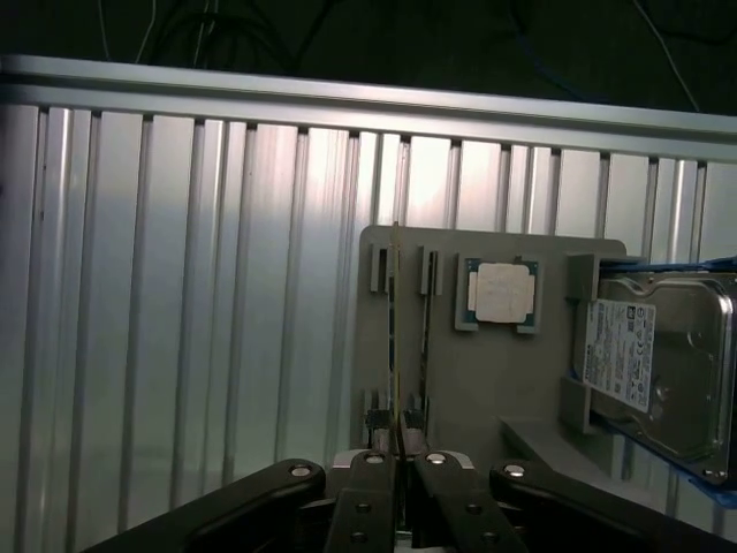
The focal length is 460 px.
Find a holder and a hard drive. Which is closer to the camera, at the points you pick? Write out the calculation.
Holder: at (484, 398), depth ~ 34.8 cm
Hard drive: at (650, 369), depth ~ 25.4 cm
Comparison: 25.4 < 34.8
Answer: hard drive
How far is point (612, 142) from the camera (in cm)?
35.6
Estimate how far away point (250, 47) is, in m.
1.179
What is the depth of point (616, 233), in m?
0.357
